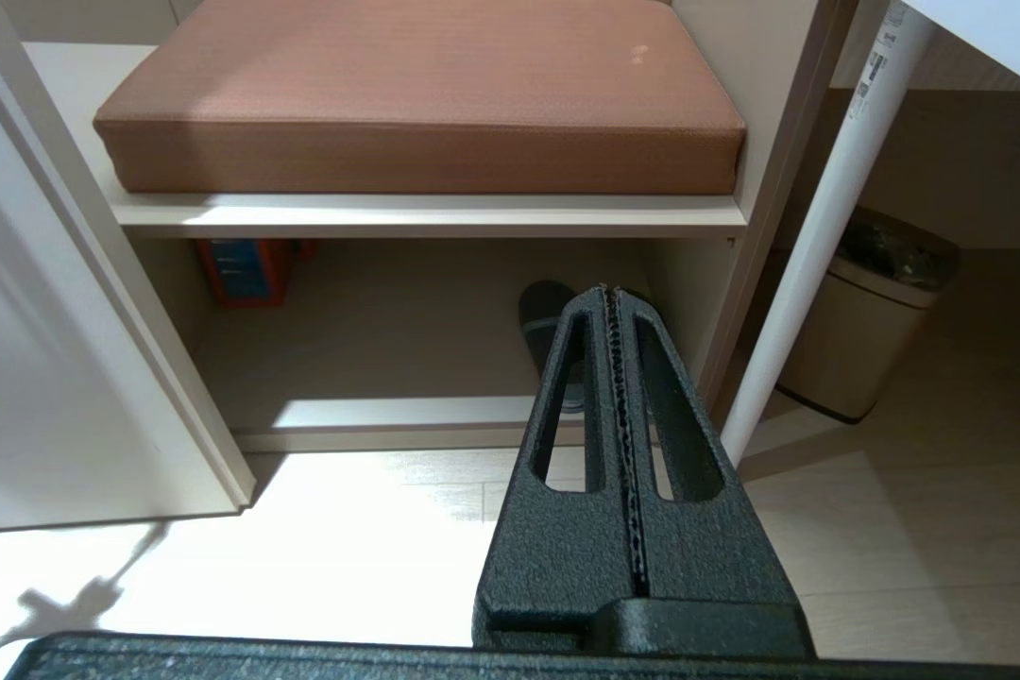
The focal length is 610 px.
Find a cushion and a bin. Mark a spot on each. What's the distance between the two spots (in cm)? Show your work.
Cushion: pixel (300, 95), depth: about 64.7 cm
Bin: pixel (892, 270), depth: about 83.6 cm
Offset across the image: about 75.8 cm
Depth offset = 83.6 - 64.7 = 18.9 cm
Straight-line distance = sqrt(offset across the image^2 + depth offset^2) = sqrt(75.8^2 + 18.9^2) = 78.1 cm
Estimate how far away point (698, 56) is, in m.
0.77
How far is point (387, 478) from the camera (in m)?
0.91
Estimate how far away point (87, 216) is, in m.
0.54
